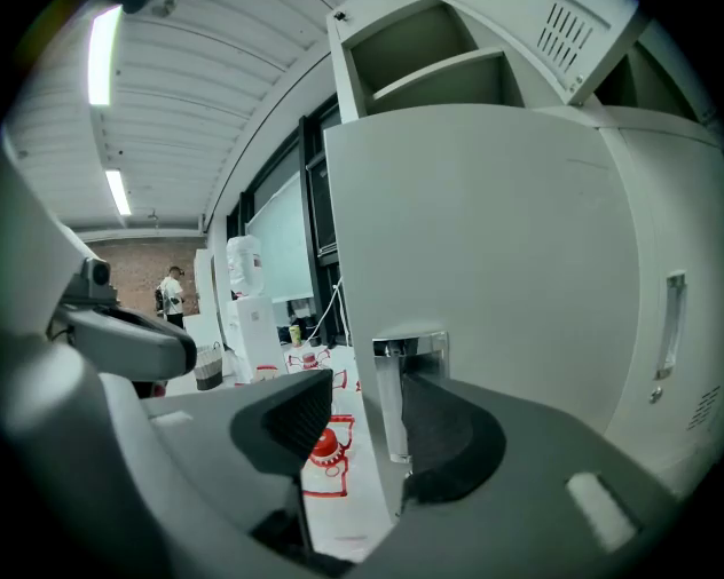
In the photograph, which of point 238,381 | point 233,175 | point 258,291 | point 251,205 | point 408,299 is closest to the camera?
point 408,299

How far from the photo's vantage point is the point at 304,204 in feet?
4.266

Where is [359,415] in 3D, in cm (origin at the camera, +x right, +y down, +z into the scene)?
(-0.9, 33.2, 39.7)

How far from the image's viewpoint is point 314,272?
4.300 feet

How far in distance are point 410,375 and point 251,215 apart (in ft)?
10.252

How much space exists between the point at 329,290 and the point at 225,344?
290.2cm

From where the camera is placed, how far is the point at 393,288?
11.0 centimetres

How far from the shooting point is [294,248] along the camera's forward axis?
5.241ft

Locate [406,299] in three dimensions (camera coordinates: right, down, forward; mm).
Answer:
(28, 6, 109)

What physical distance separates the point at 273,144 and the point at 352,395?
2556 mm

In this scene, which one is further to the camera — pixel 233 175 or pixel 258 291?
pixel 233 175

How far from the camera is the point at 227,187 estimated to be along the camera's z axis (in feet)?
6.920

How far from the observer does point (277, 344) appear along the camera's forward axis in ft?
3.911

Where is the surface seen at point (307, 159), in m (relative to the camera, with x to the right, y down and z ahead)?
(-0.485, -1.143, 1.281)

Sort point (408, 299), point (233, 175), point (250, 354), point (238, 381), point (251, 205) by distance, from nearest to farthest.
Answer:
point (408, 299)
point (250, 354)
point (238, 381)
point (233, 175)
point (251, 205)

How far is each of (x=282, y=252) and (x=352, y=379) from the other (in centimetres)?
161.3

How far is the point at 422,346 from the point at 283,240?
6.277ft

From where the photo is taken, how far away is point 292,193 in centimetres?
155.7

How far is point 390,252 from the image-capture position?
110mm

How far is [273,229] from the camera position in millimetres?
1850

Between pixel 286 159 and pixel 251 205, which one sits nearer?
pixel 286 159

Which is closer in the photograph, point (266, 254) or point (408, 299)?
point (408, 299)

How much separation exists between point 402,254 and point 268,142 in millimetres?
2501
